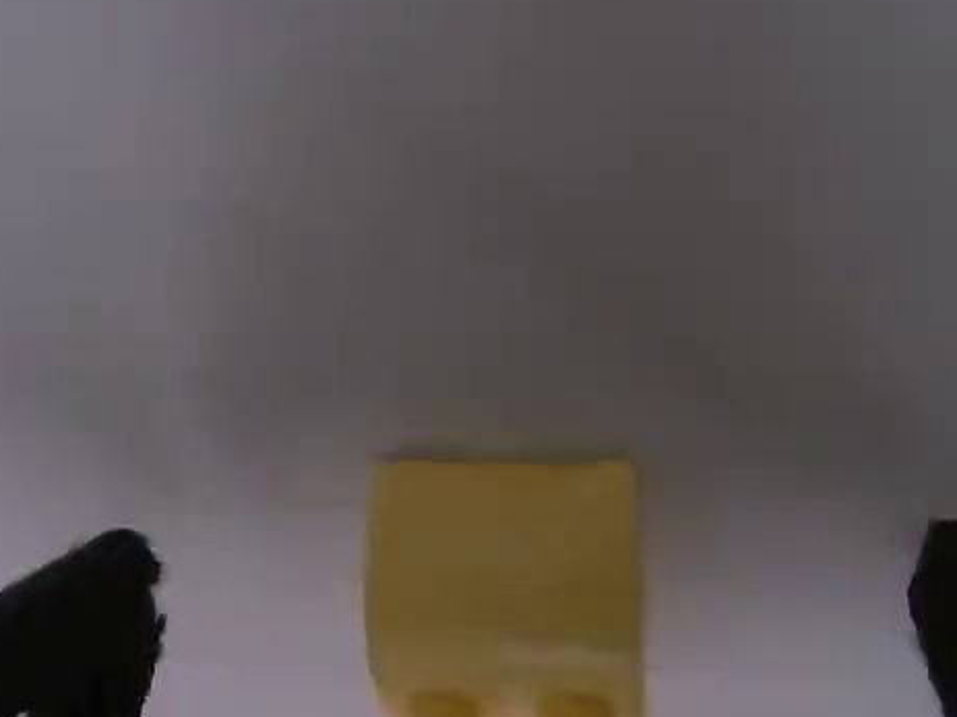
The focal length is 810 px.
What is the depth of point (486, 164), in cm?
8.2
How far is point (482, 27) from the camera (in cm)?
7.5
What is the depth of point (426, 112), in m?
0.08
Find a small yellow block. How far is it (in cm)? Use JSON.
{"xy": [505, 567], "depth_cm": 9.4}
